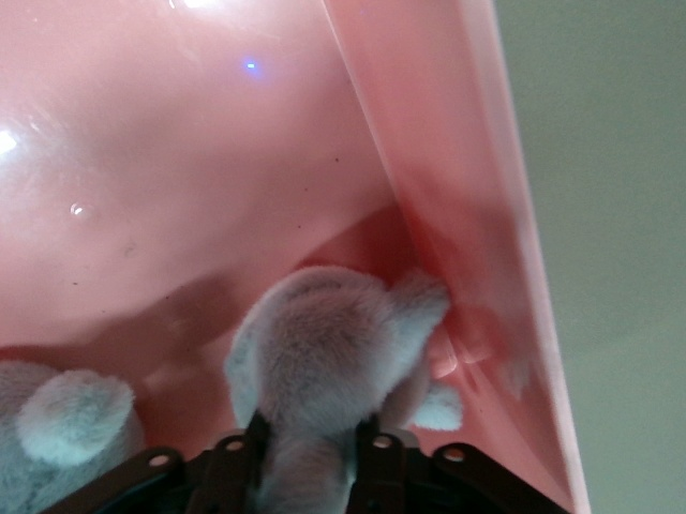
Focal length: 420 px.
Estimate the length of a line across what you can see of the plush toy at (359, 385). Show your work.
Real size ≈ 8.1 cm
Endpoints: (231, 400), (429, 378)
Size in pixels = √((429 - 231)² + (400 - 378)²) = 199 px
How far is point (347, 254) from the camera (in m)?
0.178
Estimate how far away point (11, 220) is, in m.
0.155
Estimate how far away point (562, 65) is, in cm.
14.9
